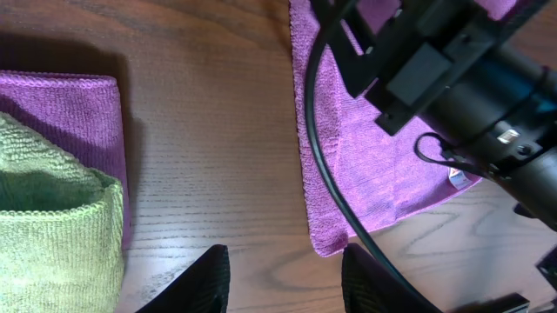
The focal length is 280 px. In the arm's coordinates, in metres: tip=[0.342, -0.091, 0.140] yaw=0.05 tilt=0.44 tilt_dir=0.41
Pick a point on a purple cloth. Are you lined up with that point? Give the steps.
Purple cloth: at (64, 104)
Going straight down, the gripper lands at: (203, 147)
Offset right in the image ~ -0.077 m
Offset up in the image ~ 0.042 m
Image right, in the arm's axes = (cos(yaw), sin(yaw)) = (cos(0.05), sin(0.05)) = (0.999, 0.050)
Image up, in the arm's axes = (-sin(yaw), cos(yaw)) = (-0.050, 0.999)
Move = offset right * image right + offset up * image up = -0.077 * (0.999, 0.050) + 0.042 * (-0.050, 0.999) = (-0.079, 0.038) m
New position = tip + move = (0.342, -0.091) + (-0.079, 0.038) = (0.263, -0.053) m
Distance to move = sqrt((-0.079)**2 + 0.038**2) = 0.088 m
Lined up (within 0.02 m)? 0.088 >= 0.02, so no
